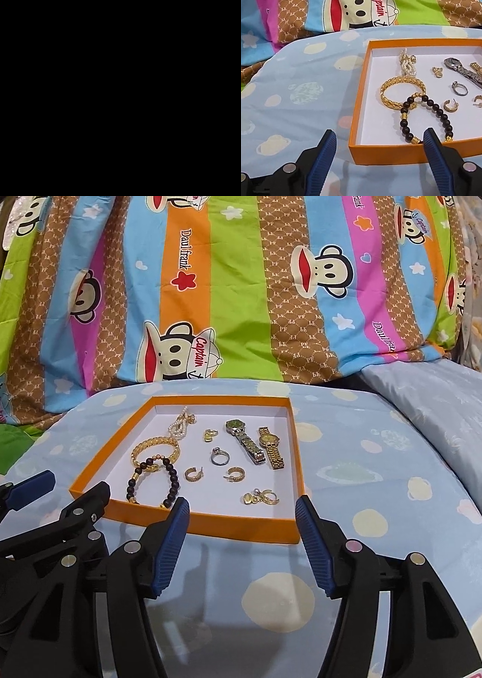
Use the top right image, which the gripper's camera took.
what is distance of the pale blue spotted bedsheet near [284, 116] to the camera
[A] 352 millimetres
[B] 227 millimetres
B
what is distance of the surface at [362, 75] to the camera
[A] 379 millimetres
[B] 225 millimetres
B
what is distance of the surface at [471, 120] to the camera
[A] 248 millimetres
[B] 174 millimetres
B
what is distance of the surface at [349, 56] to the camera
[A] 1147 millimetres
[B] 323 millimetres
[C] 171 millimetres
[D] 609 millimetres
B
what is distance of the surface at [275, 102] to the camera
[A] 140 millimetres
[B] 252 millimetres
B
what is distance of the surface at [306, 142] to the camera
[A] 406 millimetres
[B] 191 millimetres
B
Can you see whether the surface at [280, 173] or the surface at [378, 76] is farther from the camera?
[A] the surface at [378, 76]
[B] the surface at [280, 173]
A
